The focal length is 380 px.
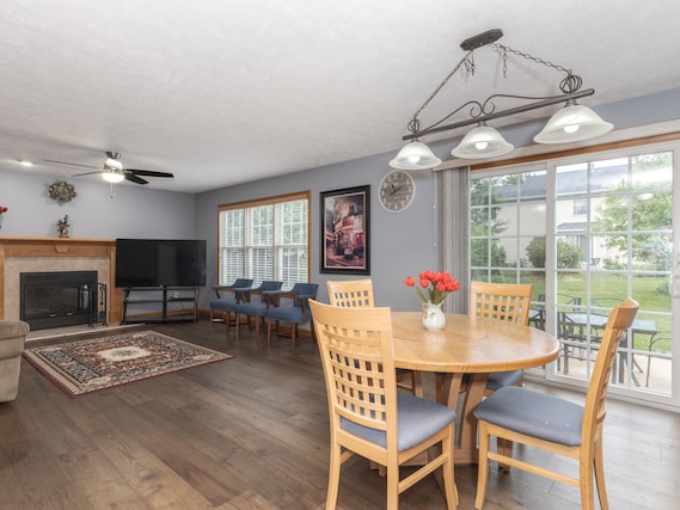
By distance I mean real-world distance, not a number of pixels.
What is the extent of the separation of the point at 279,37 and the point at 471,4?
1.07 meters

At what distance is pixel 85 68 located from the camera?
2.57m

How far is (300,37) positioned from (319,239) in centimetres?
351

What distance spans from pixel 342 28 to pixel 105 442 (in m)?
2.97

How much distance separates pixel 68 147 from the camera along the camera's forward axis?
443cm

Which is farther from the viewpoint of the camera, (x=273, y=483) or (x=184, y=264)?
(x=184, y=264)

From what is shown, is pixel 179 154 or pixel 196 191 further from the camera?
pixel 196 191

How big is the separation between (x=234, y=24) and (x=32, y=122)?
2801mm

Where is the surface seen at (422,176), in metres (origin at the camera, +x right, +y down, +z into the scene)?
(0.96, -0.92, 4.41)

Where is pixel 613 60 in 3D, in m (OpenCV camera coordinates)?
(1.81, -1.29, 2.49)

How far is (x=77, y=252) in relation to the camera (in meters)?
6.28

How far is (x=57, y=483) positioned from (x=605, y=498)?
2.76 metres

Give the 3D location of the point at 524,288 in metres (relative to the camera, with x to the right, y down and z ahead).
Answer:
(1.36, 0.25, 2.79)

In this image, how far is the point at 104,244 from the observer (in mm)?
6543

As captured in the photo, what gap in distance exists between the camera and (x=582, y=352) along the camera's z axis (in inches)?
136

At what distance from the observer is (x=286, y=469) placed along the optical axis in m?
2.17

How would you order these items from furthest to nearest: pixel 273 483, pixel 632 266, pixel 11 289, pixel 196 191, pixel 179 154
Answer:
pixel 196 191, pixel 11 289, pixel 179 154, pixel 632 266, pixel 273 483

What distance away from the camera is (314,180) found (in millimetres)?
5628

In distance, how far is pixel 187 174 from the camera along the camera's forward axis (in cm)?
603

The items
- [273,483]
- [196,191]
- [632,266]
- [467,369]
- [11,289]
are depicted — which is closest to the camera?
[467,369]

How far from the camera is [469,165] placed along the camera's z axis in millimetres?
3963

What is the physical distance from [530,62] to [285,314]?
12.2ft

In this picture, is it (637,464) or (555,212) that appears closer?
(637,464)
